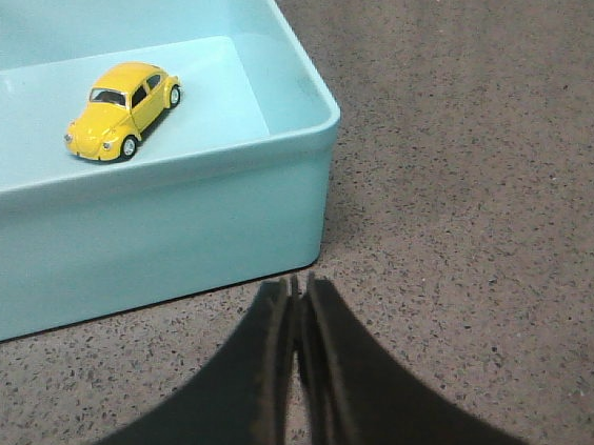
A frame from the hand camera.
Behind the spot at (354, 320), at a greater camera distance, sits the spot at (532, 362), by 6.2 inches.
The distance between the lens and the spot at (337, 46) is 19.1 inches.
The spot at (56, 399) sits 9.9 inches from the camera.
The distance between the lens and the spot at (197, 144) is 15.0 inches.
